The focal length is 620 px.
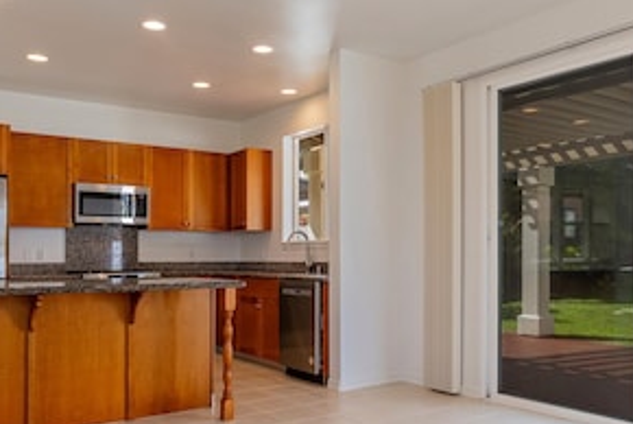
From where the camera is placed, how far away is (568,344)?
401cm

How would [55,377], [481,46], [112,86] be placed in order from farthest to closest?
[112,86], [481,46], [55,377]

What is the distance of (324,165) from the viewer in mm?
6330

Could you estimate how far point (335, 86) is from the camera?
498cm

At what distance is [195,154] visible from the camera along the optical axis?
22.3ft

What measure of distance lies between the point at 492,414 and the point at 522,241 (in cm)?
123

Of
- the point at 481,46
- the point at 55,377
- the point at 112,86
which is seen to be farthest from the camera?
the point at 112,86

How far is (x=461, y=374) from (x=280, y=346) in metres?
1.74

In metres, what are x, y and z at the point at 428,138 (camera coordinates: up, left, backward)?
(0.57, -0.90, -4.92)

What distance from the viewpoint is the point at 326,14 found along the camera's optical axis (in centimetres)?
421

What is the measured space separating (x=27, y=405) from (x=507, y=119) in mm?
3693

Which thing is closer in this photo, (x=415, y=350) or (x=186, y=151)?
(x=415, y=350)

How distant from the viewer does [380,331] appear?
5.02 meters

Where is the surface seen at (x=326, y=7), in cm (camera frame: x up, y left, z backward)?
(131, -7, -410)

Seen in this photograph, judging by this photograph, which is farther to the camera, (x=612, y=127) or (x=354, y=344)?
(x=354, y=344)

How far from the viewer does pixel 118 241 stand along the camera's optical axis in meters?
6.62

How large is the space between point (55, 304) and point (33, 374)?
1.36ft

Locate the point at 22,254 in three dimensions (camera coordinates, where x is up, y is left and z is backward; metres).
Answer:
(-0.44, 2.86, -6.16)

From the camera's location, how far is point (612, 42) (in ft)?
12.2

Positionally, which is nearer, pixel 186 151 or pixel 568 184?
pixel 568 184

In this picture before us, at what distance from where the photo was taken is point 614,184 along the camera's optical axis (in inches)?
146

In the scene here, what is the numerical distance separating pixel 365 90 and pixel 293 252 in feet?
6.64

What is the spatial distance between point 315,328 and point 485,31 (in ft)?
8.72
